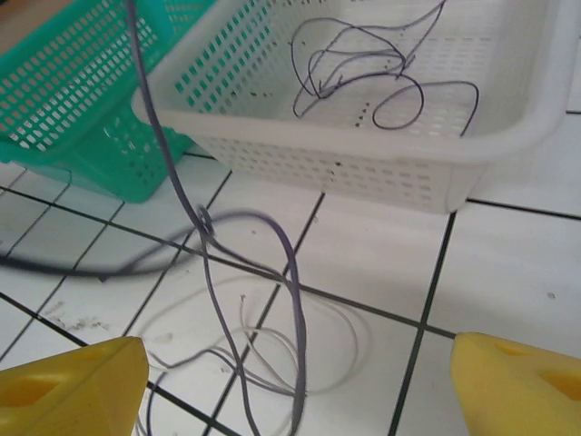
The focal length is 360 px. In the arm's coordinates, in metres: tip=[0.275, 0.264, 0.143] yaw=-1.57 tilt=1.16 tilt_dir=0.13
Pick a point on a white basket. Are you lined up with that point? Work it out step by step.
White basket: at (224, 88)
Going straight down, the gripper lands at: (366, 433)
Offset right in the image ≈ -0.081 m
Offset up in the image ≈ 0.262 m
Image right, in the arm's axes = (cos(yaw), sin(yaw)) = (cos(-1.57), sin(-1.57)) = (0.001, -1.000)
Image up, in the arm's axes = (-sin(yaw), cos(yaw)) = (1.000, 0.001)
Move = offset right × image right + offset up × image up = -0.081 × (0.001, -1.000) + 0.262 × (1.000, 0.001) = (0.262, 0.081) m
Goal = tip + move = (0.275, 0.264) + (0.262, 0.081) = (0.537, 0.345) m
Length of the move = √(0.262² + 0.081²) = 0.274 m
Lined up (within 0.02 m)? 0.274 ≥ 0.02, so no
